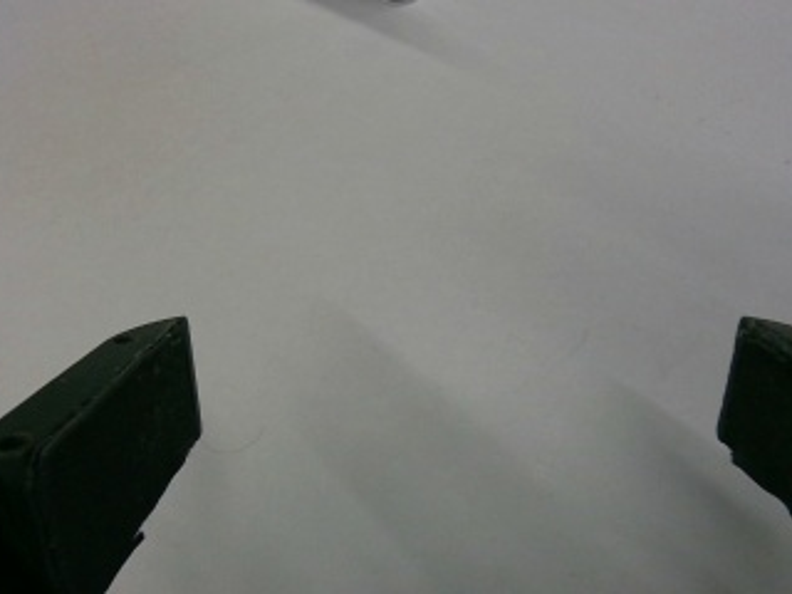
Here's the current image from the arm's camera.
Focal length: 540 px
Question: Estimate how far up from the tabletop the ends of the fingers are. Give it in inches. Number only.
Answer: 0.7

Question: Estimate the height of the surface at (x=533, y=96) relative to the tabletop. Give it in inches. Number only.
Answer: 0.0

